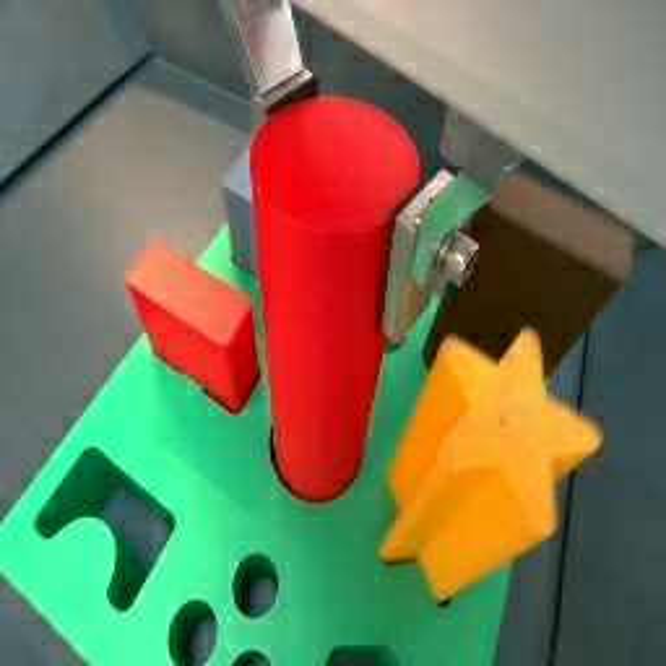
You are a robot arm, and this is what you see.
Input: Estimate how far from the lens the spot at pixel (115,519) is. A rough figure will do.
Output: 10 inches
Input: What's the straight distance from the spot at pixel (115,519) over to the spot at pixel (303,529)? A rough figure will do.
Output: 5 inches
Input: Distance of the spot at pixel (84,526) relative to the spot at pixel (414,532)? A rough figure will do.
Output: 6 inches
Input: How far does the camera sit from the spot at pixel (84,526)? A rough figure will do.
Output: 8 inches
